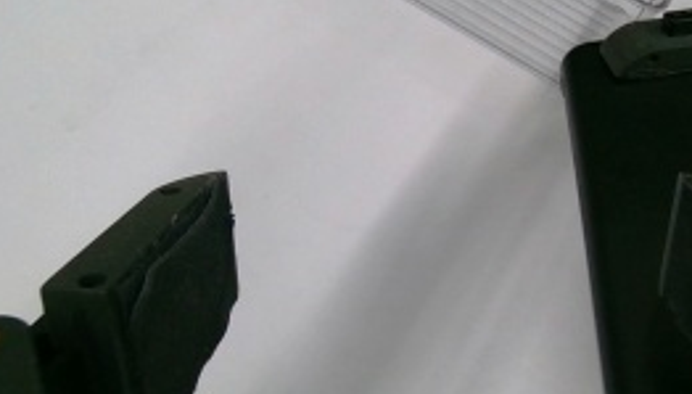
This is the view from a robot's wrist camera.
What's the camera depth reading for the spot at pixel x=545, y=210 in cm? Roughly is fine.
The depth of the spot at pixel x=545, y=210 is 28 cm.
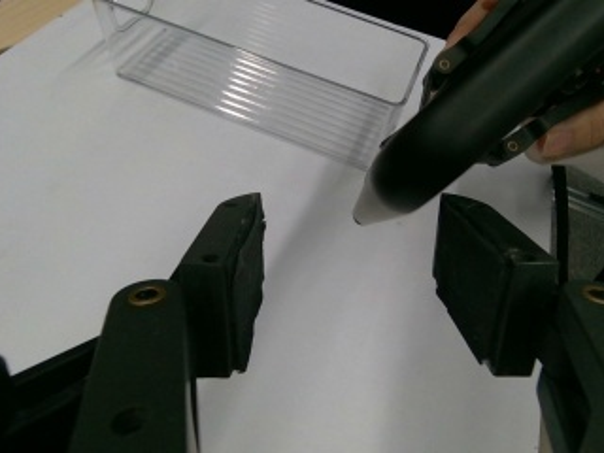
What's the camera depth reading for the bin at pixel x=272, y=78 in cm? Roughly is fine.
The depth of the bin at pixel x=272, y=78 is 40 cm.
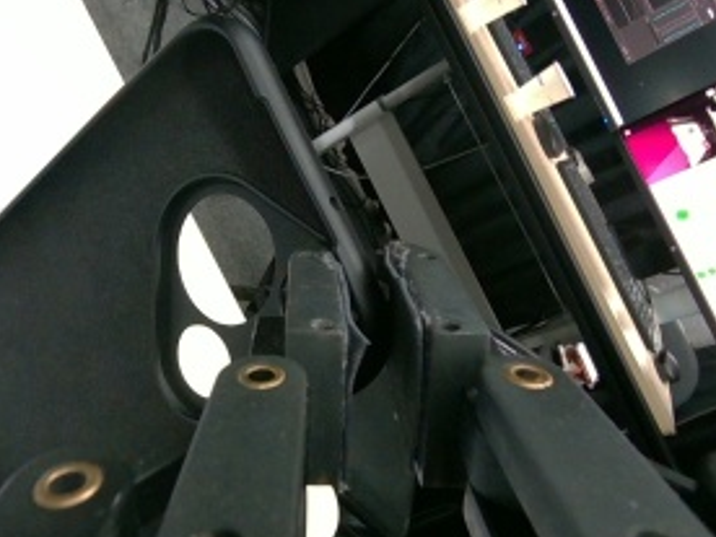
What's the camera depth reading for the case at pixel x=92, y=268 in cm? Roughly is fine.
The depth of the case at pixel x=92, y=268 is 14 cm.
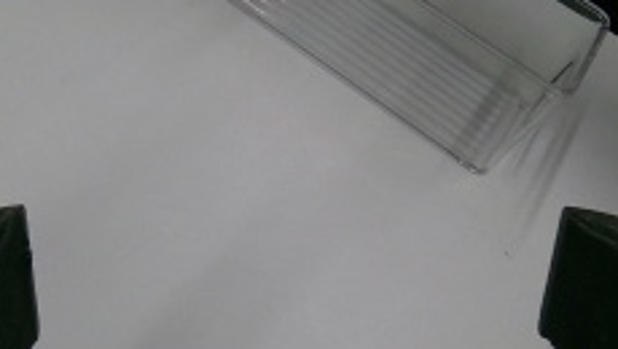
What's the camera depth reading for the tray at pixel x=436, y=60 in cm? Roughly is fine.
The depth of the tray at pixel x=436, y=60 is 42 cm.
